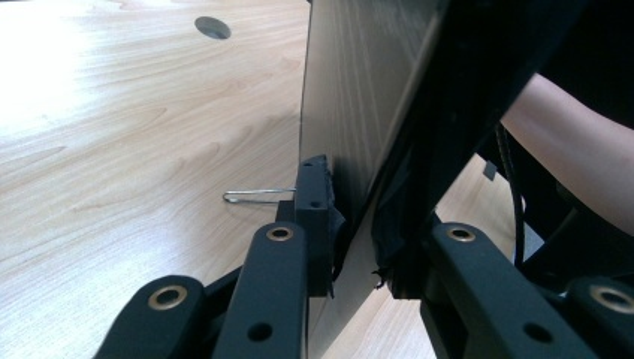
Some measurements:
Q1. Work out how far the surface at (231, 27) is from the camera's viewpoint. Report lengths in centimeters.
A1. 46.8 cm

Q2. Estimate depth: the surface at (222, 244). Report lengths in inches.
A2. 11.1 in

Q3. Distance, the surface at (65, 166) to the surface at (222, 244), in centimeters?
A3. 14.1 cm

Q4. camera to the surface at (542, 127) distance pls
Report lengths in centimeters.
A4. 33.8 cm

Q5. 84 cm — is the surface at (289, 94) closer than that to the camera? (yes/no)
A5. yes

